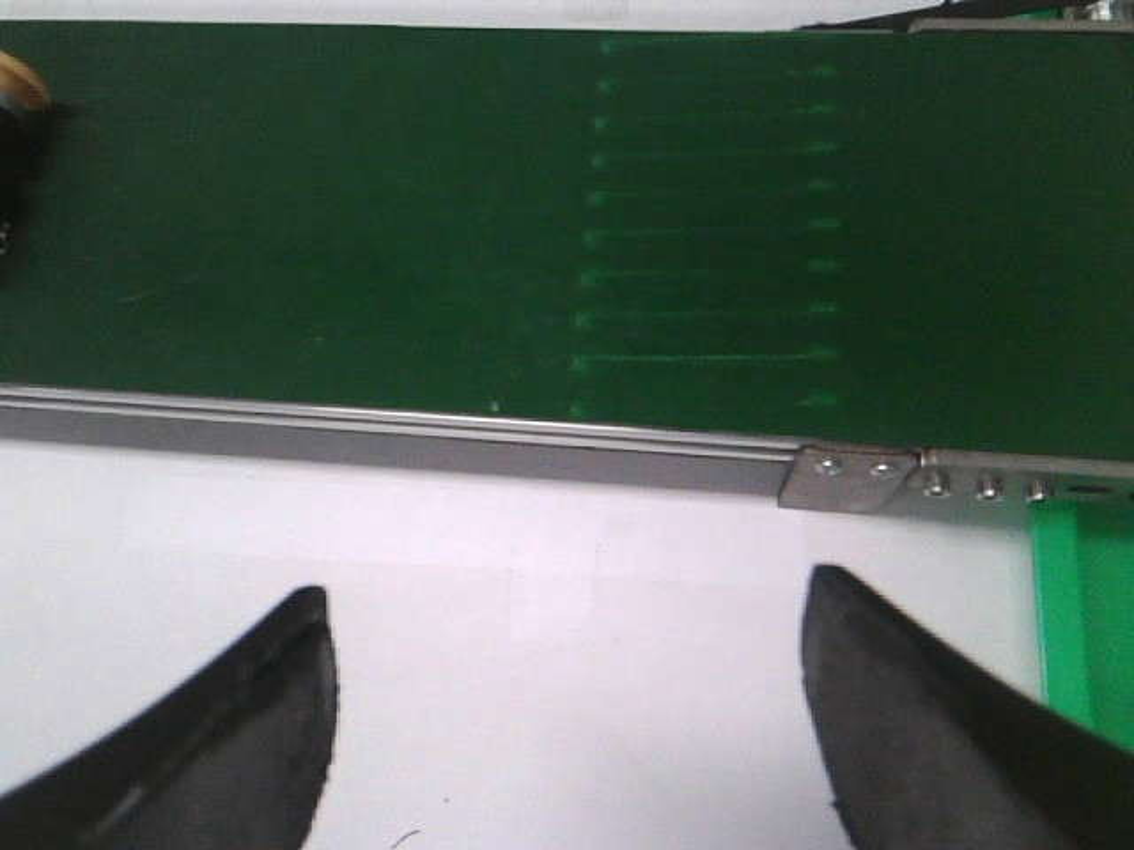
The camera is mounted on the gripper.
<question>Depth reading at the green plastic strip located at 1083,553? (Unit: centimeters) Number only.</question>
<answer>30</answer>
